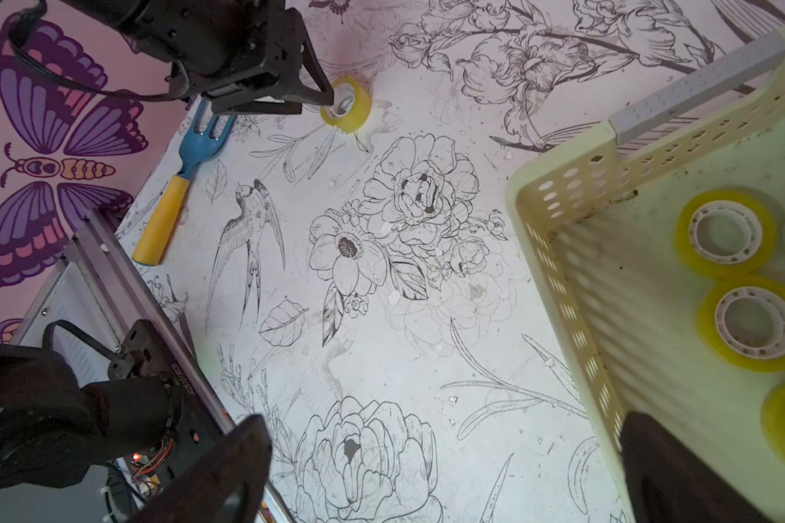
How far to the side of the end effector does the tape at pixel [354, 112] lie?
left by 3.6 inches
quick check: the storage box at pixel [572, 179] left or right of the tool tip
right
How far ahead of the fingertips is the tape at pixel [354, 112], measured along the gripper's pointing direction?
approximately 11.7 inches
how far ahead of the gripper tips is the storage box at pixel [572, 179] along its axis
approximately 5.5 inches
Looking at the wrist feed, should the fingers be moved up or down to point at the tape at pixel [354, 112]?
up
